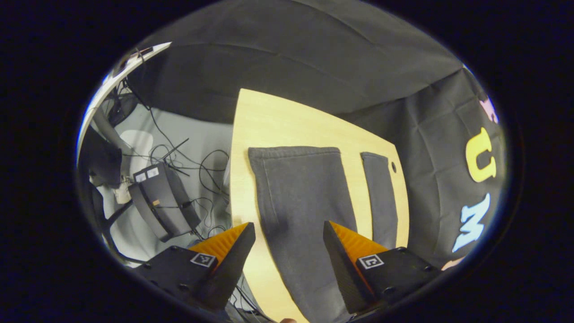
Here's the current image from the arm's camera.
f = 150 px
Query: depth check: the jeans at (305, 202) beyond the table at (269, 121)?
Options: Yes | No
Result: No
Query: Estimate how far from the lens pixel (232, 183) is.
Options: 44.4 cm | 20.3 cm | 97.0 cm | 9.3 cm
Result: 20.3 cm
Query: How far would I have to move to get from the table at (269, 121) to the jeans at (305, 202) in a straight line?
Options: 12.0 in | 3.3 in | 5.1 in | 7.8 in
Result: 7.8 in
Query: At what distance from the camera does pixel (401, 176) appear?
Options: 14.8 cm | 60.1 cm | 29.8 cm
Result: 60.1 cm
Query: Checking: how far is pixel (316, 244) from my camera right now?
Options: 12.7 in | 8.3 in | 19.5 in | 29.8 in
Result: 8.3 in
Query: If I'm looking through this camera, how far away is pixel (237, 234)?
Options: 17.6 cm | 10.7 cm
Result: 10.7 cm
